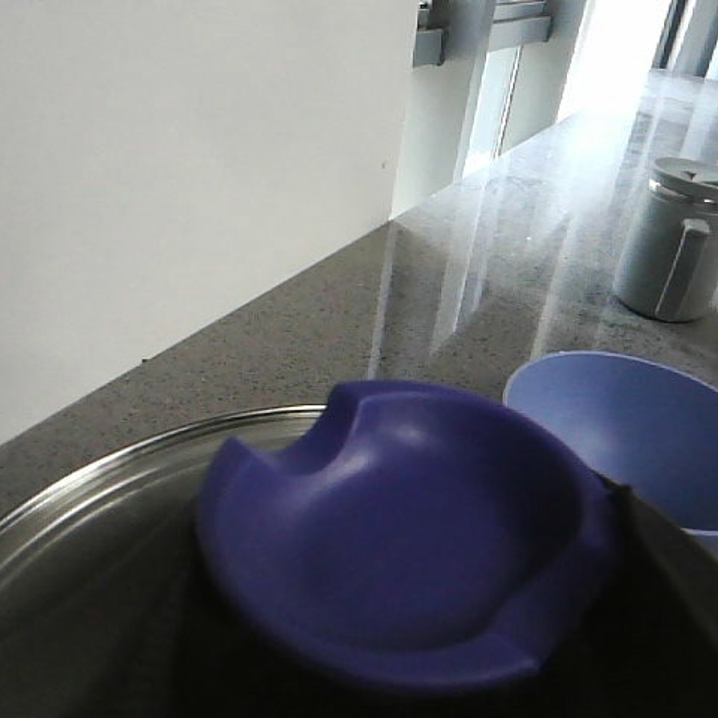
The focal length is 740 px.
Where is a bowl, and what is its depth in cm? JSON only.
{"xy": [422, 546], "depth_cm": 10.6}
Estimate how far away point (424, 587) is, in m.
0.10
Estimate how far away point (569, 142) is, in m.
1.16
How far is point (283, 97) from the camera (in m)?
0.51
